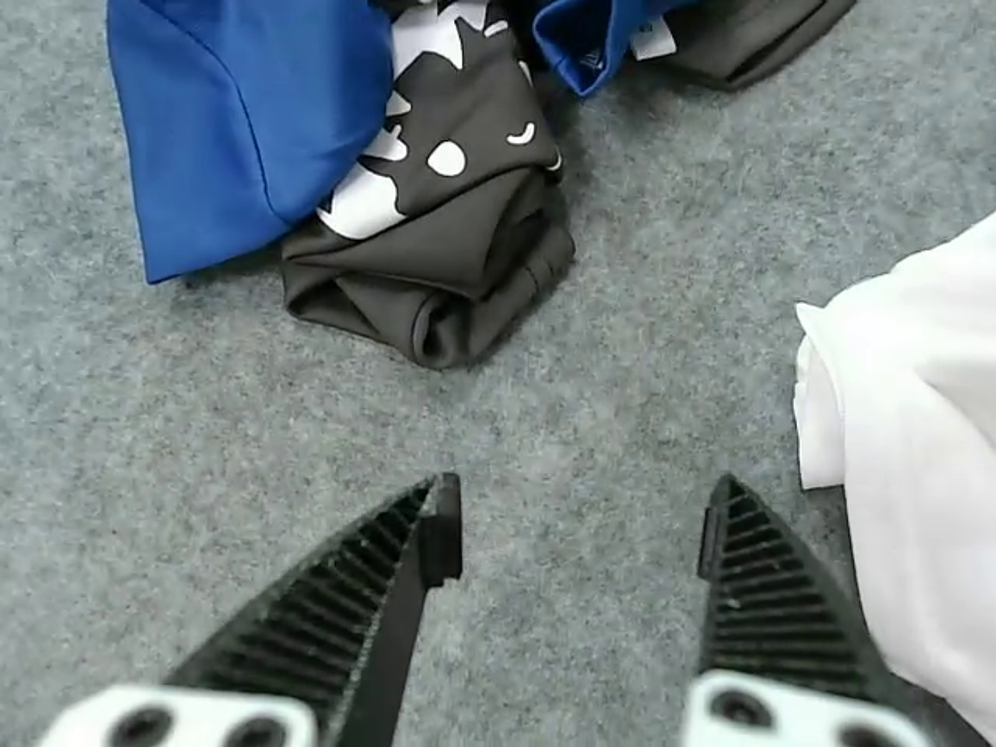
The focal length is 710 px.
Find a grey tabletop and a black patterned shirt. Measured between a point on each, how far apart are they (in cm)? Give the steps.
Grey tabletop: pixel (624, 358), depth ≈ 22.4 cm
Black patterned shirt: pixel (458, 257), depth ≈ 20.7 cm
Gap across the image ≈ 6.0 cm
Depth gap = 22.4 - 20.7 = 1.7 cm
Distance = √(gap across the image² + depth gap²) = √(6.0² + 1.7²) = 6.2 cm
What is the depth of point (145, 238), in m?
0.229
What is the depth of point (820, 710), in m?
0.074
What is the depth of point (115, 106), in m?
0.259
